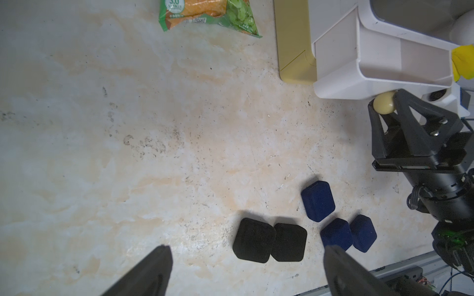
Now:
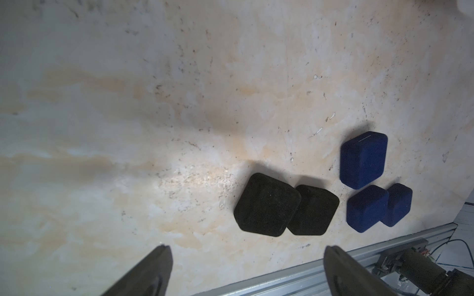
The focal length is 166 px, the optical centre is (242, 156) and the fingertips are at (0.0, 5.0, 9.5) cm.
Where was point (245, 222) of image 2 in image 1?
[240, 252]
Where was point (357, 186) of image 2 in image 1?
[317, 219]
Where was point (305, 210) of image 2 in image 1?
[281, 240]
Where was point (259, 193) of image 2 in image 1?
[246, 230]
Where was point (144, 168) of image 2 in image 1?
[178, 222]
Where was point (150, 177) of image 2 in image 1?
[181, 227]
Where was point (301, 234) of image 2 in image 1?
[283, 260]
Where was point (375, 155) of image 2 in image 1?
[323, 196]
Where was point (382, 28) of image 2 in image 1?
[305, 125]
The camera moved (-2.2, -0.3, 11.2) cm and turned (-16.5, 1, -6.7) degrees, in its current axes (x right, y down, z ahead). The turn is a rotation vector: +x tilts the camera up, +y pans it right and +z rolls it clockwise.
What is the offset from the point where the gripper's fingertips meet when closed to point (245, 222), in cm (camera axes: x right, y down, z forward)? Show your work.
Same point in image 1: (240, 252)
Lens distortion: small, but non-square pixels can throw off triangulation
Depth by eye ≈ 15.6 cm
Right of the camera ≈ 0.3 cm
Down from the camera ≈ 5.8 cm
Offset = (right, down, depth) - fingertips = (0.3, 5.8, 15.6) - (0.0, 5.0, 9.5) = (0.3, 0.8, 6.1) cm
Between the fingers? no
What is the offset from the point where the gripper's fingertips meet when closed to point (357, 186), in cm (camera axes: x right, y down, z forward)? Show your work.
Same point in image 1: (317, 219)
Lens distortion: small
With the camera's turn undone = (317, 219) rotated by (16.5, -1, 6.7) degrees = (304, 176)
Disparity in x = 304 - 357 = -53 px
Pixels from centre = 304 - 242 = 62 px
Depth = (focal length · move right - pixels from centre · move ahead) / disparity = (166 · (-2.2) - 62 · 11.2) / (-53) = (-365.2 - 694.4) / (-53) = -1059.6 / (-53) = 20.0 cm
Right of the camera ≈ 13.8 cm
Down from the camera ≈ 3.3 cm
Offset = (right, down, depth) - fingertips = (13.8, 3.3, 20.0) - (0.0, 5.0, 9.5) = (13.8, -1.7, 10.5) cm
Between the fingers? no
